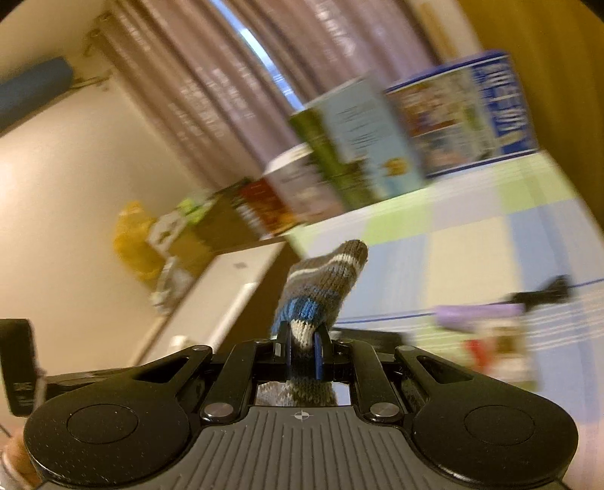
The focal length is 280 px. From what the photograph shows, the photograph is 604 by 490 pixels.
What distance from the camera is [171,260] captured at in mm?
1234

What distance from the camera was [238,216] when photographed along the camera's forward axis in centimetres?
157.8

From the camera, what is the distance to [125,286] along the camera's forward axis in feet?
5.085

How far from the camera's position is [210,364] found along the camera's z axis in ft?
0.272

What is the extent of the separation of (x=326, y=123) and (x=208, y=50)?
133.0cm

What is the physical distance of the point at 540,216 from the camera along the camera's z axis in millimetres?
324

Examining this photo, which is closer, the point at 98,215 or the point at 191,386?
the point at 191,386

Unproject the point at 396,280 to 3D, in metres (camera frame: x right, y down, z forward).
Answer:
(0.149, 0.034, 0.435)

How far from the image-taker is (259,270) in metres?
0.620

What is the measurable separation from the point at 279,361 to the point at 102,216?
1.900m

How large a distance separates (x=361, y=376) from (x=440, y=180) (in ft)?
1.946

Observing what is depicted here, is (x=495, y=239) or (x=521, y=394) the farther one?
(x=495, y=239)

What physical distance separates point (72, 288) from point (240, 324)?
61.29 inches

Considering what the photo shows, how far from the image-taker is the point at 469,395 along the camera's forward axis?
2.19 inches

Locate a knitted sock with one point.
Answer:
[325, 279]

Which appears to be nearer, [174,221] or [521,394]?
[521,394]

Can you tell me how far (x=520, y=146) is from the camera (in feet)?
1.366

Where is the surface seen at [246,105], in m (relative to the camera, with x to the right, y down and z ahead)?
(-0.329, -0.906, 1.455)
